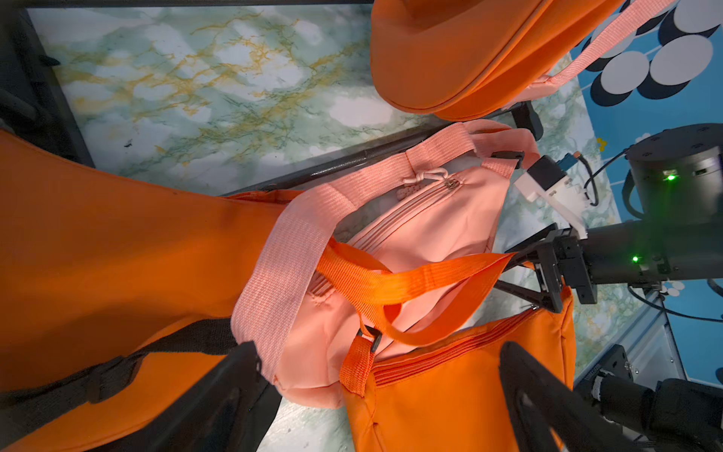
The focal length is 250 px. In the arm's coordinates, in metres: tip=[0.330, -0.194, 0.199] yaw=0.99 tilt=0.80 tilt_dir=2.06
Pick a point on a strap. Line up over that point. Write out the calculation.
Strap: at (272, 295)
Where the gripper would land: (304, 309)
Offset right in the image ≈ -0.030 m
Offset up in the image ≈ 0.014 m
Image right, in the arm's axes = (cos(yaw), sin(yaw)) = (cos(0.99), sin(0.99)) = (0.549, 0.836)
Image up, in the arm's axes = (-sin(yaw), cos(yaw)) = (-0.836, 0.549)
Move = offset right · image right + offset up · image up = -0.030 · (0.549, 0.836) + 0.014 · (-0.836, 0.549) = (-0.028, -0.017) m
Target = tip + move = (0.330, -0.194) + (-0.028, -0.017) = (0.302, -0.211) m
Distance to move = √((-0.028)² + (-0.017)²) = 0.033 m
Lined up to begin with (within 0.02 m)? 0.033 ≥ 0.02, so no
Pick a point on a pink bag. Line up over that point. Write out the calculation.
Pink bag: at (440, 225)
Where the gripper would land: (304, 309)
Offset right in the image ≈ 0.150 m
Offset up in the image ≈ 0.077 m
Image right, in the arm's axes = (cos(yaw), sin(yaw)) = (cos(0.99), sin(0.99)) = (0.549, 0.836)
Image up, in the arm's axes = (-sin(yaw), cos(yaw)) = (-0.836, 0.549)
Move = offset right · image right + offset up · image up = 0.150 · (0.549, 0.836) + 0.077 · (-0.836, 0.549) = (0.018, 0.168) m
Target = tip + move = (0.330, -0.194) + (0.018, 0.168) = (0.348, -0.026) m
Distance to move = √(0.018² + 0.168²) = 0.169 m
Lined up to begin with (within 0.02 m)? 0.169 ≥ 0.02, so no
